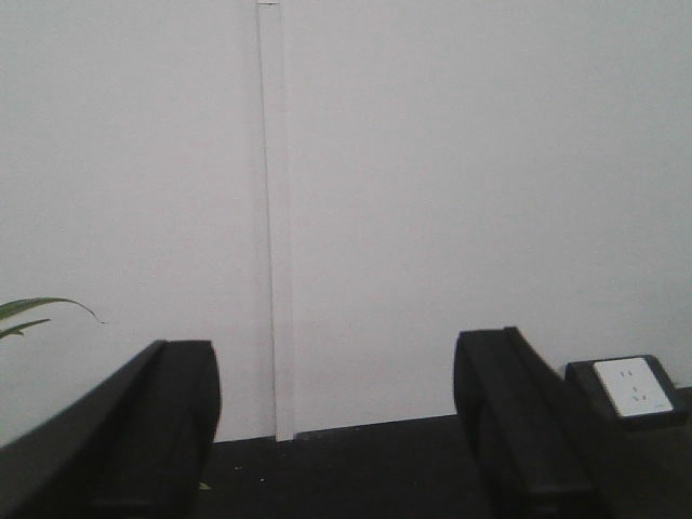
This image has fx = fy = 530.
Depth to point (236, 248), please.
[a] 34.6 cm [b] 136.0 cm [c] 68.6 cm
c
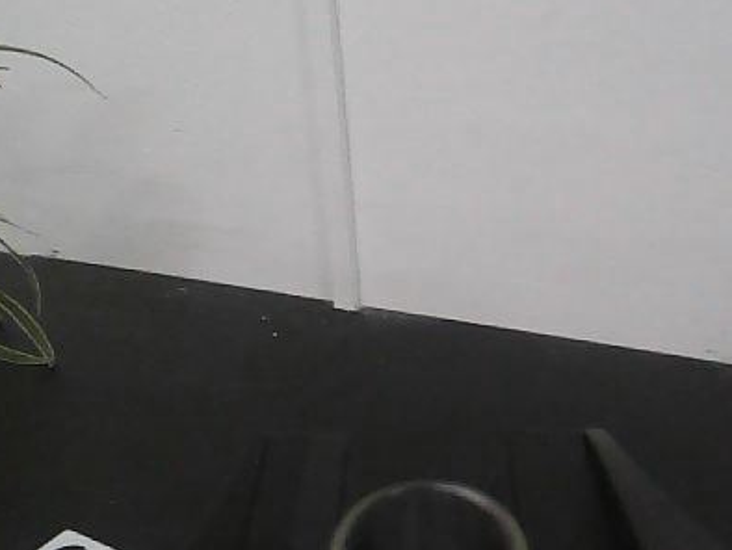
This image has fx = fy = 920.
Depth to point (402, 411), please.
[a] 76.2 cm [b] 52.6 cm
a
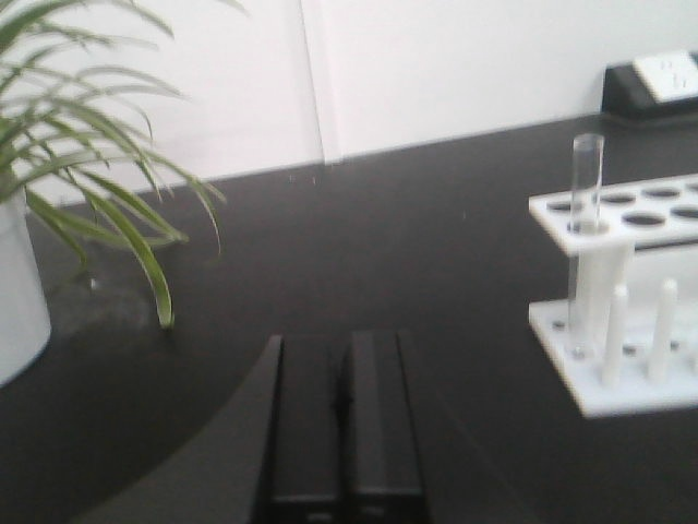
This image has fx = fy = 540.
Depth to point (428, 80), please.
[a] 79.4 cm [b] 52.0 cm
a
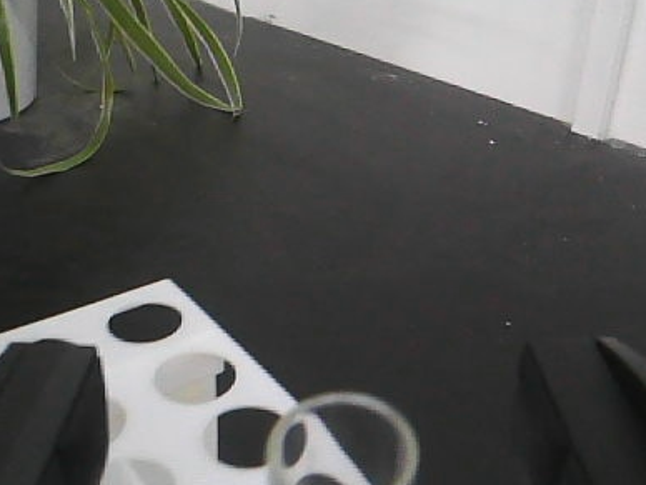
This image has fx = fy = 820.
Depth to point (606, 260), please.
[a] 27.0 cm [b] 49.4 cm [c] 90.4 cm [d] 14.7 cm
b
